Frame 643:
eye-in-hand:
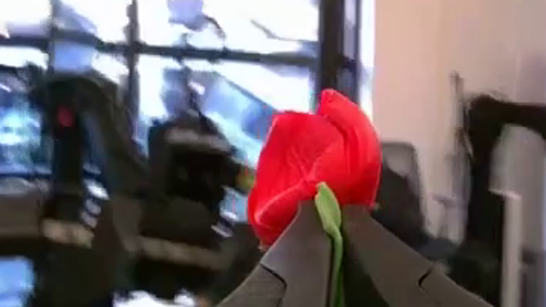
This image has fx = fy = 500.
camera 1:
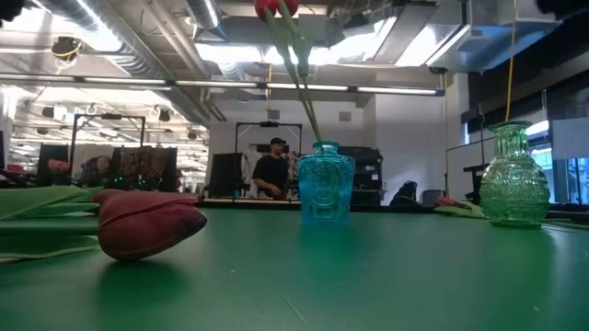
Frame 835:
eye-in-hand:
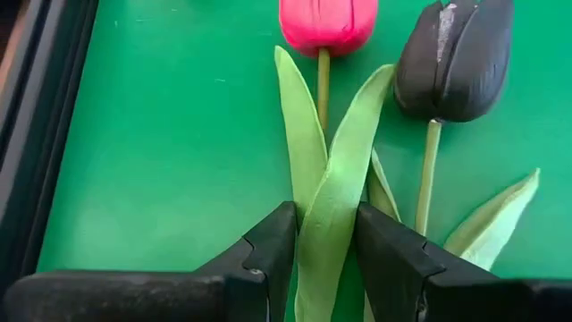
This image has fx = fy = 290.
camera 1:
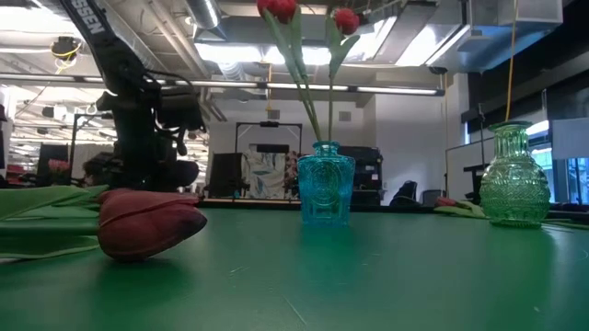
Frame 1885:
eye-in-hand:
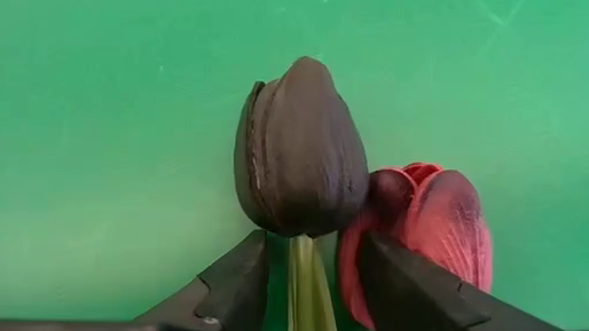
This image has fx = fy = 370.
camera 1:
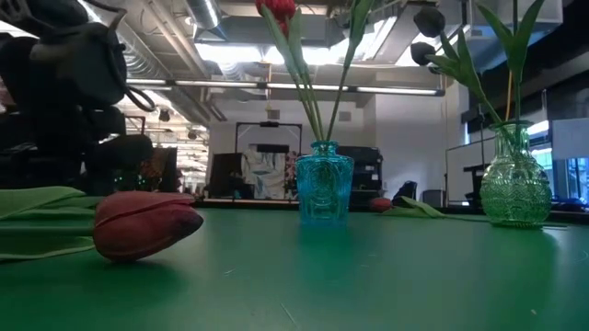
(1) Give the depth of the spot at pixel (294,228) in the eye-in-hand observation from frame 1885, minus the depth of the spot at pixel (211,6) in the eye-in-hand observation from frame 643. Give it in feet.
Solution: -10.7 feet
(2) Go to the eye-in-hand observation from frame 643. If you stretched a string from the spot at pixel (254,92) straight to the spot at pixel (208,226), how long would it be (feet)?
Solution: roughly 10.2 feet
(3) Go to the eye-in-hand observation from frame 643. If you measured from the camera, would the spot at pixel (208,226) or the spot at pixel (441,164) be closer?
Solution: the spot at pixel (208,226)
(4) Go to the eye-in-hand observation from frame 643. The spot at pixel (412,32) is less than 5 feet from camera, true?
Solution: no
